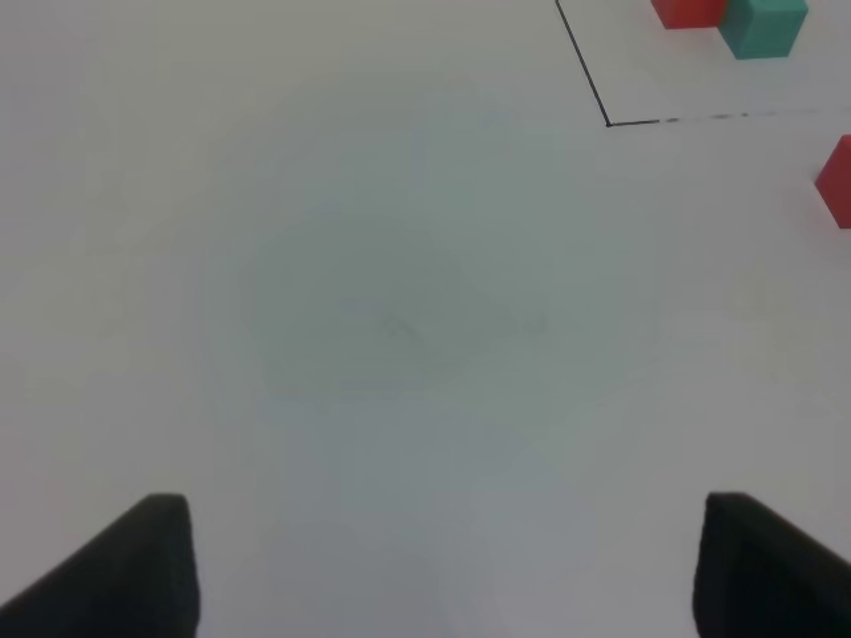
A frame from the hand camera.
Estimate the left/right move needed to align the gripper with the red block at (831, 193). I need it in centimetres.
23.1 cm right.
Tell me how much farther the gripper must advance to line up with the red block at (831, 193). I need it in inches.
14.3 in.
